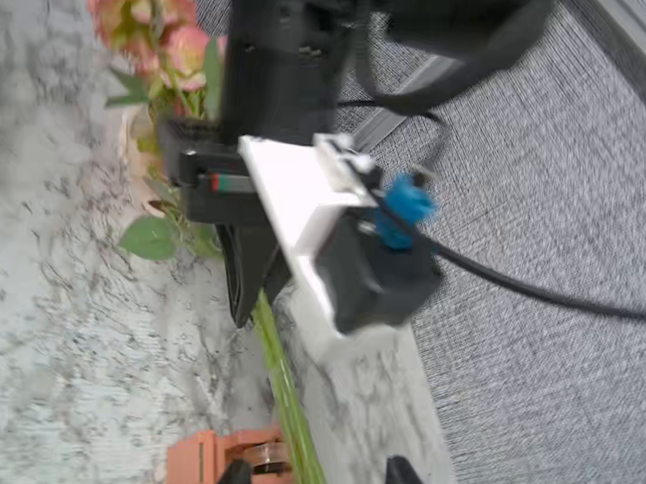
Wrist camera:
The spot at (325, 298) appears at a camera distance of 0.121 metres.
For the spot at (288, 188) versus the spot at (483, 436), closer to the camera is the spot at (288, 188).
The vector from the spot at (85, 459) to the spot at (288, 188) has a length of 0.275 metres.
